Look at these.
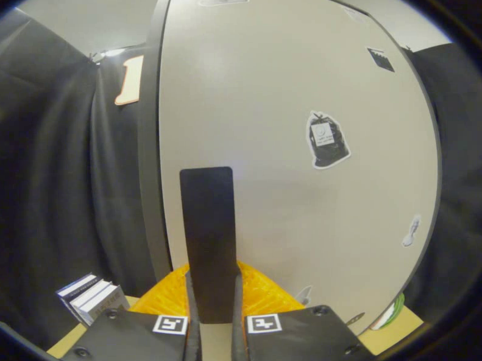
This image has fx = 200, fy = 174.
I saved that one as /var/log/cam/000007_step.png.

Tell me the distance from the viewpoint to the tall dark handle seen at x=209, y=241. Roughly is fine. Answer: About 11 cm.
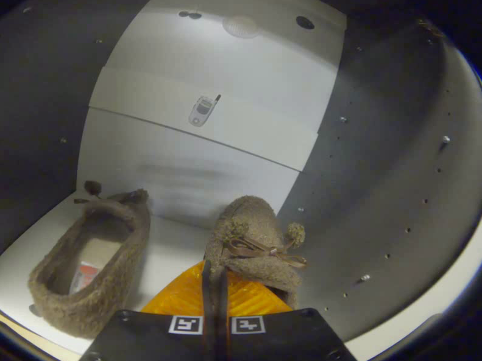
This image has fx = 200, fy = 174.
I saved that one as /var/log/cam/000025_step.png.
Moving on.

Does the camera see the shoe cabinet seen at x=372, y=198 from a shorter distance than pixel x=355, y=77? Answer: yes
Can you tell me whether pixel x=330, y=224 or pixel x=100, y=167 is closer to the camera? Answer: Pixel x=330, y=224 is the nearer one.
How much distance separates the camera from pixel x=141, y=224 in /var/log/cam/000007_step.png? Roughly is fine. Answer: Pixel x=141, y=224 in /var/log/cam/000007_step.png sits about 64 cm away.
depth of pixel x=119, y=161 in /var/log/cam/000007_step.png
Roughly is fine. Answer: Estimated at 65 cm.
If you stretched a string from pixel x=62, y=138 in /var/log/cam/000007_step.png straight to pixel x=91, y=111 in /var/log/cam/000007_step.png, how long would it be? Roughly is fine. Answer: About 23 cm.
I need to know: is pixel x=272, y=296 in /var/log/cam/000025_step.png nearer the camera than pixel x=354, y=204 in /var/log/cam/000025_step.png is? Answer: yes
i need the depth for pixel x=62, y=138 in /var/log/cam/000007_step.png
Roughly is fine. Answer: Somewhere near 51 cm.
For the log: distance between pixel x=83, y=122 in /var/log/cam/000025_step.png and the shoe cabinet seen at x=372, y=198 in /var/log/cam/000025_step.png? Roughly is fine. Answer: Roughly 38 cm.
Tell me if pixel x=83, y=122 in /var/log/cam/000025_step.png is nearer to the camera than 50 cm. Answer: yes
